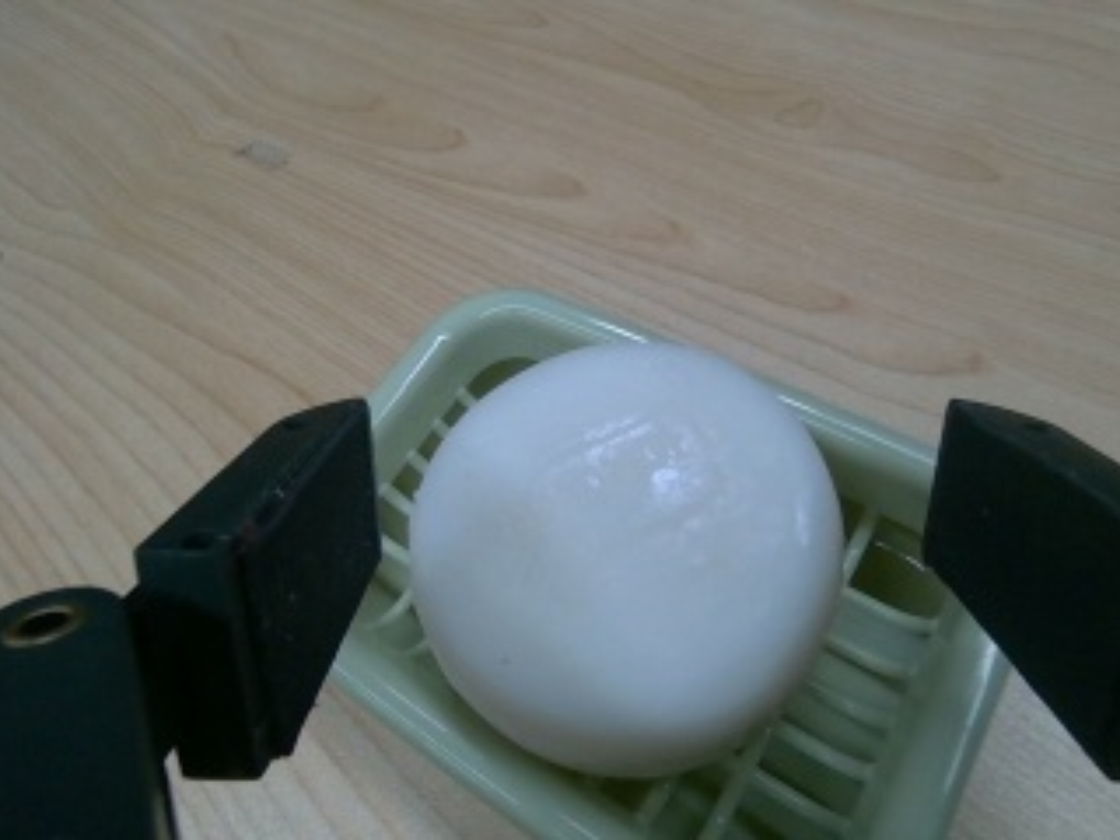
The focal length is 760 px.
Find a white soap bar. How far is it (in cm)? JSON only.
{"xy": [631, 533], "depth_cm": 10.7}
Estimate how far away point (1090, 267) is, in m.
0.180
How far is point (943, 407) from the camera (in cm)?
16.7
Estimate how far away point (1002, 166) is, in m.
0.201
